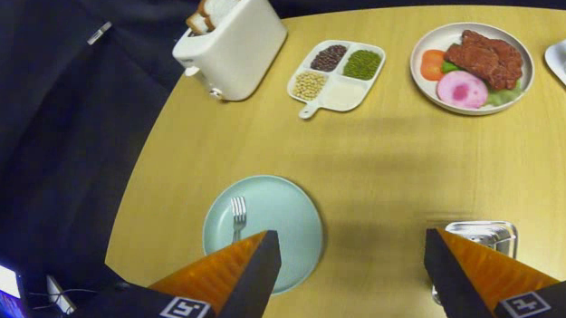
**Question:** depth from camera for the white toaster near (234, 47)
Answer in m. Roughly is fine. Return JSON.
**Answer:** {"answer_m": 0.51}

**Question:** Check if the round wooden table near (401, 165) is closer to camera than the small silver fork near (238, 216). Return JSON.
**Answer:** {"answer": true}

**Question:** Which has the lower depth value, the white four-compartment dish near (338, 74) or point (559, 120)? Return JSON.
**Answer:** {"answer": "point (559, 120)"}

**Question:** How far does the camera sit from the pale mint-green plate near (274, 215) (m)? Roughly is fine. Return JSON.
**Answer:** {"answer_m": 0.43}

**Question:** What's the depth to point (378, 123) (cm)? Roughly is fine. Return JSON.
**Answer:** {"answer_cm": 43}

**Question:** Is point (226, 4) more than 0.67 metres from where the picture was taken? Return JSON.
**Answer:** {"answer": false}

